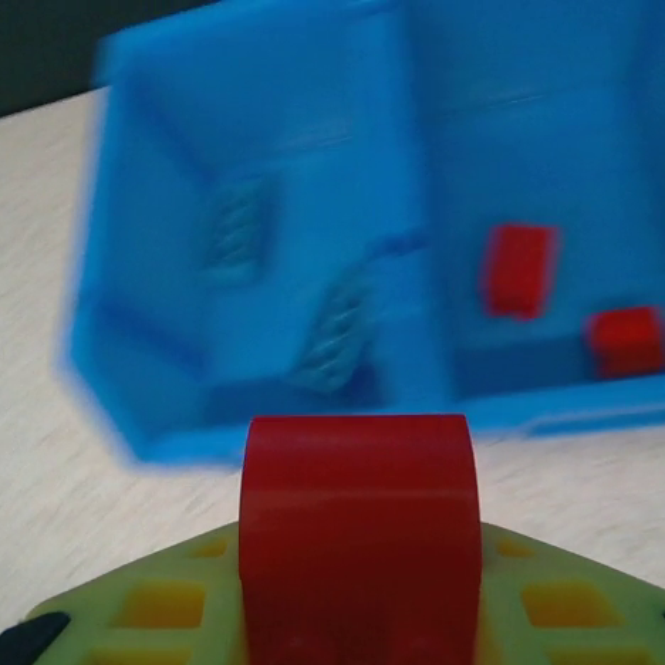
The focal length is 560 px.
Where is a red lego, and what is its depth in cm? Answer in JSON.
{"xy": [360, 533], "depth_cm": 6.9}
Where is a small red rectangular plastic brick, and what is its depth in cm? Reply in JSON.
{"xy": [628, 340], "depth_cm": 27.2}
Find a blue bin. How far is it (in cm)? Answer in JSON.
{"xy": [313, 162], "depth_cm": 38.4}
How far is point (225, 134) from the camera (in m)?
0.370
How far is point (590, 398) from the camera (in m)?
0.238
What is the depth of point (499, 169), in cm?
34.7
